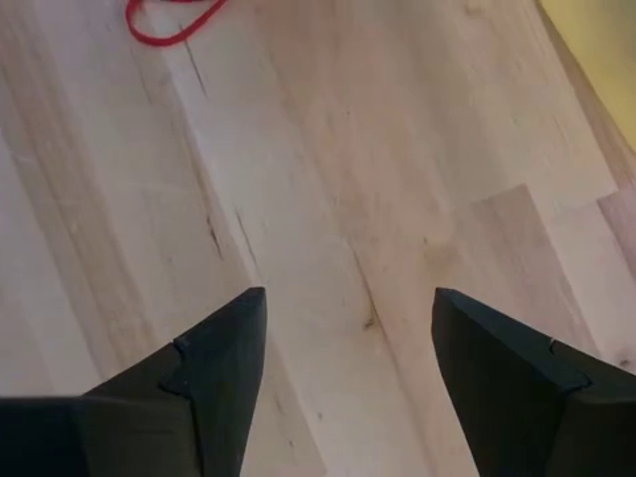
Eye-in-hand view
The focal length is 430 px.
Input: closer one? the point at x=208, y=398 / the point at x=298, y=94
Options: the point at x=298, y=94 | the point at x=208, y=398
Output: the point at x=208, y=398
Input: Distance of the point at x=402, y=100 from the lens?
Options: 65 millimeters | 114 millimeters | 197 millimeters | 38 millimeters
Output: 197 millimeters
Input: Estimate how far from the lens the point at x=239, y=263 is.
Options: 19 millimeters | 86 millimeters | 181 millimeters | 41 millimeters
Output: 181 millimeters
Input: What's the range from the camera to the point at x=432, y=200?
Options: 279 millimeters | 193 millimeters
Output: 193 millimeters
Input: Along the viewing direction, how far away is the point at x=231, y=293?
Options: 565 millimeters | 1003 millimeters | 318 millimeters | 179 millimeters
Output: 179 millimeters
